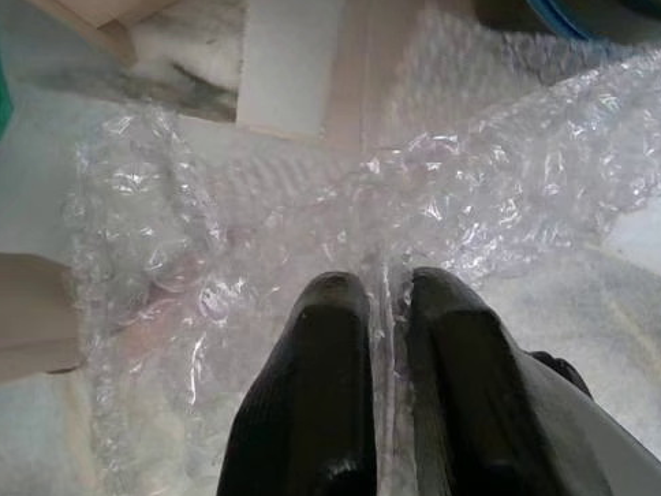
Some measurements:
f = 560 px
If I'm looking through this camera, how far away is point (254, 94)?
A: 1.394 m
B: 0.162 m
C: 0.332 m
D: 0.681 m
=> D
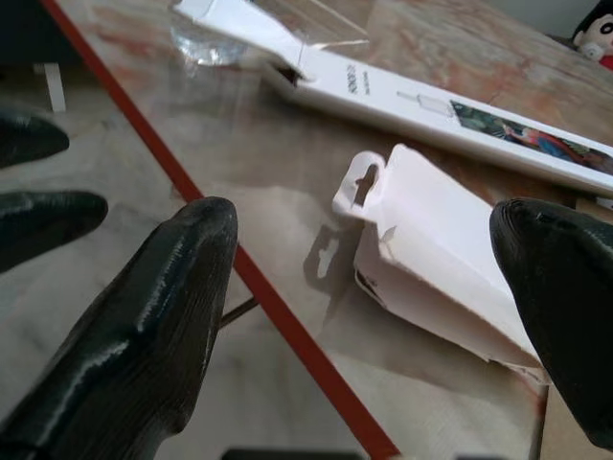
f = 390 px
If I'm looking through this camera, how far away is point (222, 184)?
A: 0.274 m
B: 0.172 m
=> B
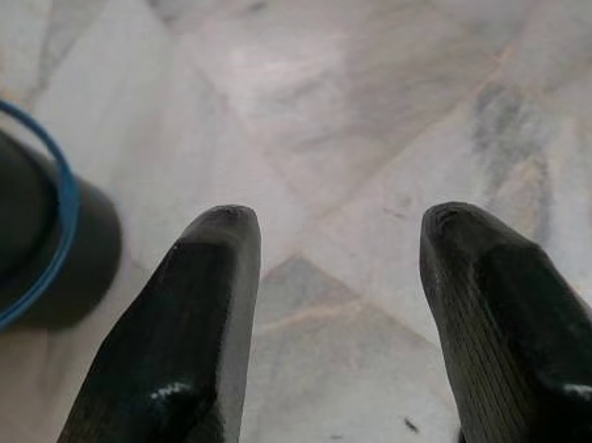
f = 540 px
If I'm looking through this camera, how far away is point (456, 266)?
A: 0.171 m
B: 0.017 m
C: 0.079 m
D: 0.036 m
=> C
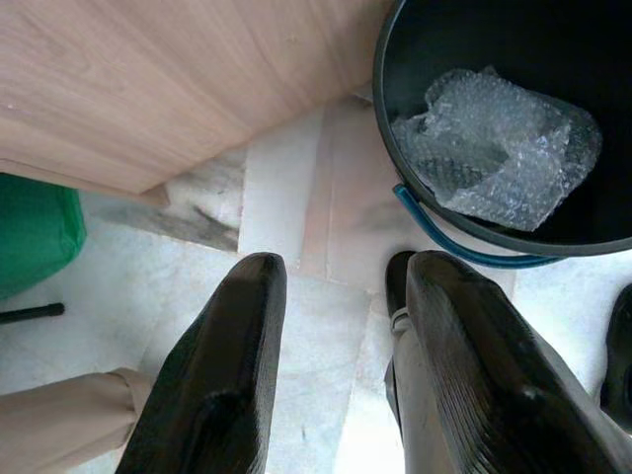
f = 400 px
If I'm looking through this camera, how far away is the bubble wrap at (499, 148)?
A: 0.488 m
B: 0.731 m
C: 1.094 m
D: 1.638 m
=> A
